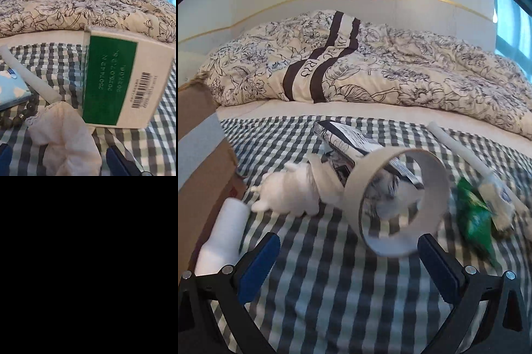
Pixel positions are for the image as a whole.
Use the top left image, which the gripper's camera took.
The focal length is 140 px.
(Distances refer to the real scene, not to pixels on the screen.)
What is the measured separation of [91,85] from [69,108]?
0.031 meters

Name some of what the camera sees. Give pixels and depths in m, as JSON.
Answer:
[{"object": "cream rolled sock", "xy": [68, 148], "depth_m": 0.101}, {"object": "white tube", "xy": [30, 76], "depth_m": 0.201}]

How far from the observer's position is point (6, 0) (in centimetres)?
50.3

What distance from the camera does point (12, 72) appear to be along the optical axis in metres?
0.171

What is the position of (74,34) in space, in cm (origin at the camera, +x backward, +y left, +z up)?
(-36.2, 3.1, 14.9)

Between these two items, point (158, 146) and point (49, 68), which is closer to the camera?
point (158, 146)

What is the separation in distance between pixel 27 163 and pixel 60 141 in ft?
0.146

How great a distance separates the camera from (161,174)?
116 mm

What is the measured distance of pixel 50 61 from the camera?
245mm

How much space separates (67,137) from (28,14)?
36.8 centimetres

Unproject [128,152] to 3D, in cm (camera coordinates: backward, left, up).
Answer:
(-12.9, -4.5, -6.4)

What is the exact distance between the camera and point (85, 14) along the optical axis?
355 mm

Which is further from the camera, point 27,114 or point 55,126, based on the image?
point 27,114

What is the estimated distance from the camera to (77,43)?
1.031 ft

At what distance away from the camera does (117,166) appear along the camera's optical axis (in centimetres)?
8.4

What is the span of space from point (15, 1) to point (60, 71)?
55.7 cm

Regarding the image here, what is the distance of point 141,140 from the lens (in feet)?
0.473

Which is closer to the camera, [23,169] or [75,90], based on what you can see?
[23,169]
